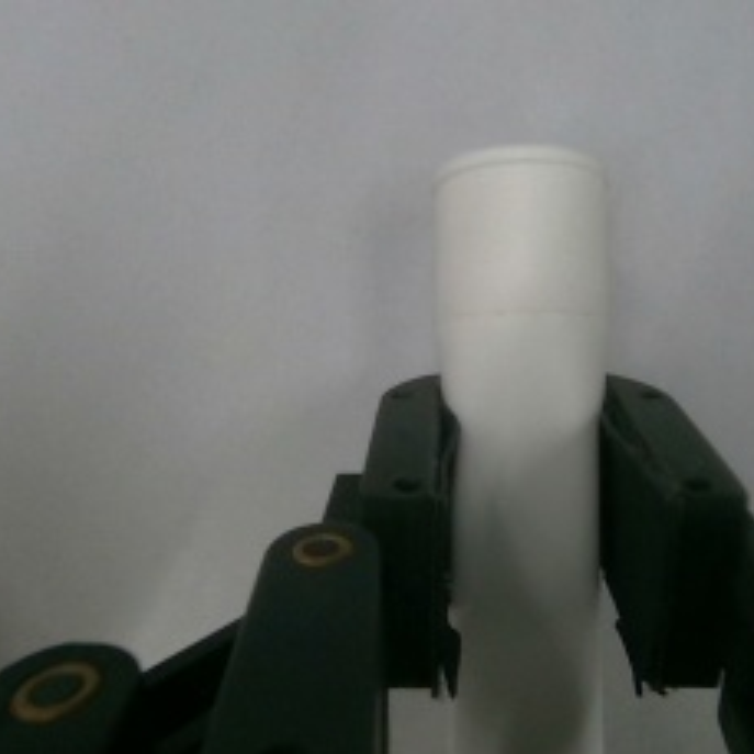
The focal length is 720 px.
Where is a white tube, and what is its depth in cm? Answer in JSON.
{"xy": [521, 432], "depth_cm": 7.8}
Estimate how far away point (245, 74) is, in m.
0.120
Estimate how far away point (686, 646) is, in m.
0.073
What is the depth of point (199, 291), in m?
0.116
